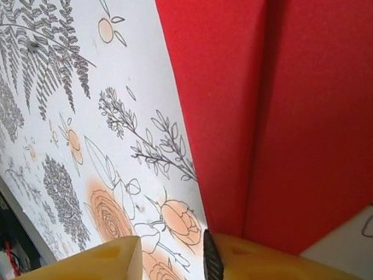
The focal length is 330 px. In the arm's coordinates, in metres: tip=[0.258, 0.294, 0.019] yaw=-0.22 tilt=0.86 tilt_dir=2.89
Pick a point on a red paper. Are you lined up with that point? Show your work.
Red paper: at (306, 72)
Where the gripper would land if lowered straight down: (202, 232)
Gap right in the image ≈ 0.026 m
Gap up in the image ≈ 0.054 m
Image right, in the arm's axes = (cos(yaw), sin(yaw)) = (cos(-0.22), sin(-0.22)) = (0.976, -0.218)
Image up, in the arm's axes = (-sin(yaw), cos(yaw)) = (0.218, 0.976)
Move = gap right × image right + gap up × image up = 0.026 × (0.976, -0.218) + 0.054 × (0.218, 0.976) = (0.037, 0.047) m
New position = tip + move = (0.258, 0.294) + (0.037, 0.047) = (0.295, 0.341) m
Distance to move = √(0.037² + 0.047²) = 0.060 m
Lined up (within 0.02 m)? 0.060 ≥ 0.02, so no
